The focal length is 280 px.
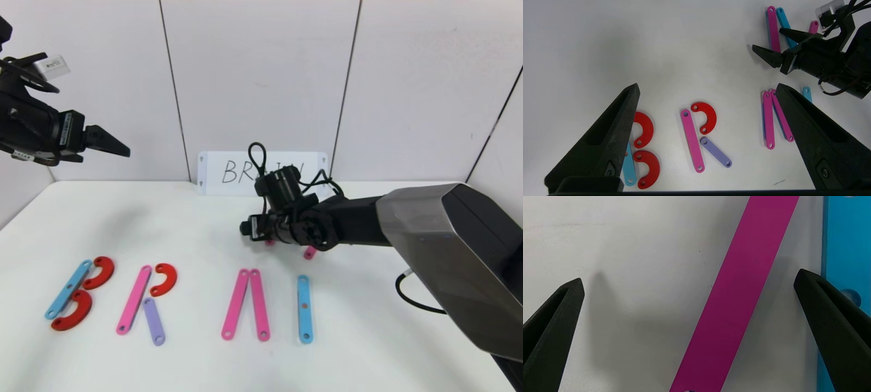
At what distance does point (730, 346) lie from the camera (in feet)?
0.38

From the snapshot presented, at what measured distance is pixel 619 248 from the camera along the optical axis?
139 mm

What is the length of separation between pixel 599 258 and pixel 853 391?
0.397ft

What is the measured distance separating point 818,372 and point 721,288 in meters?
0.06

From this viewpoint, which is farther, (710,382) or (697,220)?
(697,220)

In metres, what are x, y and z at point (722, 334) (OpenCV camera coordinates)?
(0.010, 0.017, 0.118)

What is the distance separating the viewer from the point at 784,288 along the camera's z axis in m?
0.13

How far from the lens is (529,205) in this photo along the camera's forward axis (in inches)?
5.73

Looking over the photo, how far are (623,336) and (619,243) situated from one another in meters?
0.05

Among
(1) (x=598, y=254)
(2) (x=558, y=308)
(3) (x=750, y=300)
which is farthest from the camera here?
(1) (x=598, y=254)

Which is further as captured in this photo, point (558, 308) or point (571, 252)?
point (571, 252)

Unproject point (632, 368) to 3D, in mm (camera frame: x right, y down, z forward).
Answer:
(-31, 36, 131)

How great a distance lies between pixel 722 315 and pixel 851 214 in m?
0.07

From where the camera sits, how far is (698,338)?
0.12m

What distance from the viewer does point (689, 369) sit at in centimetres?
11.7

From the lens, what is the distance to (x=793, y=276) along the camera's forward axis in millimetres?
132

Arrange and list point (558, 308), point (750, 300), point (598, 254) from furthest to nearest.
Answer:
point (598, 254)
point (750, 300)
point (558, 308)

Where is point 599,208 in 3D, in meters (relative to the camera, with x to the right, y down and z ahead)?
(-0.052, -0.046, 0.143)

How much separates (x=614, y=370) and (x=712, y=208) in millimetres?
94

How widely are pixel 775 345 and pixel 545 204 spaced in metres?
0.14

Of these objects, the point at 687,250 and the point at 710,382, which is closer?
the point at 710,382

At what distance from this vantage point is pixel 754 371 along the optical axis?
128mm

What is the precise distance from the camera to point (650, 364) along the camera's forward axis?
131 millimetres
